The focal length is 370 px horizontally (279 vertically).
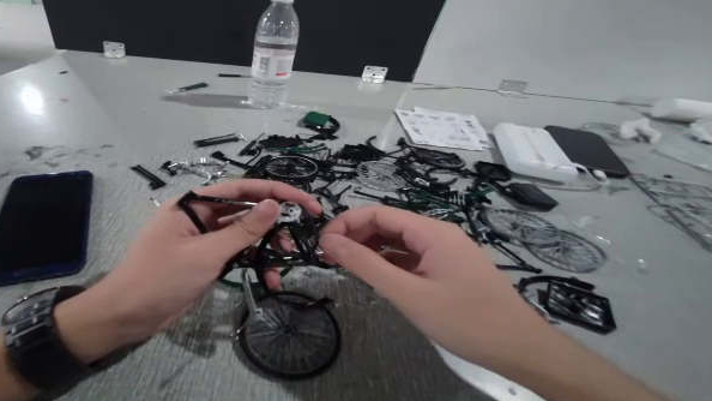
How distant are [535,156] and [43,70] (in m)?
0.828

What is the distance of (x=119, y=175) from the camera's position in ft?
1.157

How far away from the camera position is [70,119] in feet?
1.376

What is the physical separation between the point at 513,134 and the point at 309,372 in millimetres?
485

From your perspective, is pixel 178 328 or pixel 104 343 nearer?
pixel 104 343

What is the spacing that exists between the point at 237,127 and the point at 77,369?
0.391 meters

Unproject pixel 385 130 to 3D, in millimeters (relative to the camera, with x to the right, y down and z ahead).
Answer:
(43, -138, 567)

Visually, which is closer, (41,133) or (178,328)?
(178,328)

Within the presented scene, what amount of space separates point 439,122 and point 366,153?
202 mm

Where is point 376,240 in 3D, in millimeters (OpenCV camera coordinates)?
(11, 35, 281)

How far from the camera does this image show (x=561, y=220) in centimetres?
46.7

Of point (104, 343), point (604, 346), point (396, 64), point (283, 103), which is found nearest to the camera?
point (104, 343)

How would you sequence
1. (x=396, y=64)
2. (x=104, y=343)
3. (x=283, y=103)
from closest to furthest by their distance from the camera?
(x=104, y=343), (x=283, y=103), (x=396, y=64)

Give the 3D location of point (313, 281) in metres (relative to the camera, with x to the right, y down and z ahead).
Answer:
(-0.036, 0.082, 0.312)

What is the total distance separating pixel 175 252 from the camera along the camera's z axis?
0.628ft

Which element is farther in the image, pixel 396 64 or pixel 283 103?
pixel 396 64

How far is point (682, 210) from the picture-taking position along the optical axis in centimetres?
54.5

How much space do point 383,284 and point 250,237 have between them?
7.8 cm

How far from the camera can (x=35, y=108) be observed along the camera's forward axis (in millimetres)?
426

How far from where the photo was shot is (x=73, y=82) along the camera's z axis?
518mm

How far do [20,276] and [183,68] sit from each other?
0.594 m

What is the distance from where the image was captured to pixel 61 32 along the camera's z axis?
1.960ft

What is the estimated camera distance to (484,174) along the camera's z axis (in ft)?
1.690
